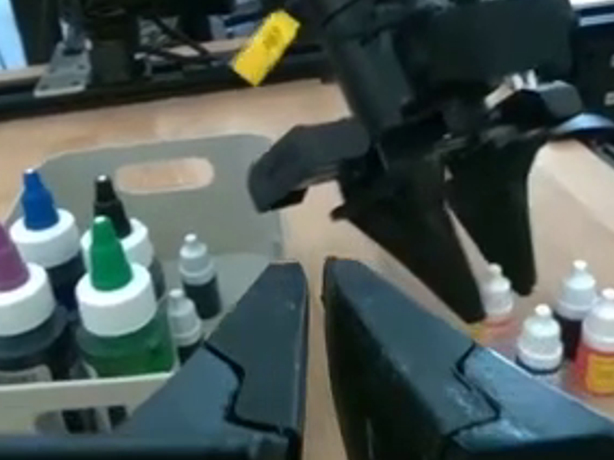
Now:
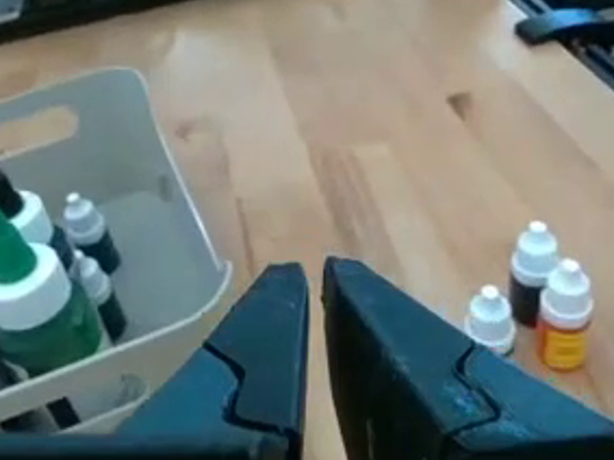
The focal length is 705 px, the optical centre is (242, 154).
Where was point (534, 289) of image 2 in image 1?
[576, 322]
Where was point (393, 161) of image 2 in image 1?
hidden
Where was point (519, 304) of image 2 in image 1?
[565, 333]
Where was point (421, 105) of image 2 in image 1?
hidden
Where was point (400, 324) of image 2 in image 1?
on the gripper
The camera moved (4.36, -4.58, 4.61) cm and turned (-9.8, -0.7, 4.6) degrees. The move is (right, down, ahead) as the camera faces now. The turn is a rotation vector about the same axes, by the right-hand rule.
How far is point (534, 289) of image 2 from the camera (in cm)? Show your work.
In image 1: (576, 322)
Lens distortion: small
Corrected for the turn = (576, 322) rotated by (9.8, 0.7, -4.6) degrees = (586, 172)
Disparity in y = 172 − 289 = -117 px
Pixels from centre = 172 − 154 = 18 px
Depth = (focal length × move down − pixels from centre × move ahead) ÷ disparity = (705 × (-4.58) − 18 × 4.61) ÷ (-117) = (-3228.9 − 82.98) ÷ (-117) = -3311.88 ÷ (-117) = 28.3 cm
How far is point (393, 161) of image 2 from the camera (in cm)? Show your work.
In image 1: hidden, so can't triangulate
Depth ≈ 40.5 cm
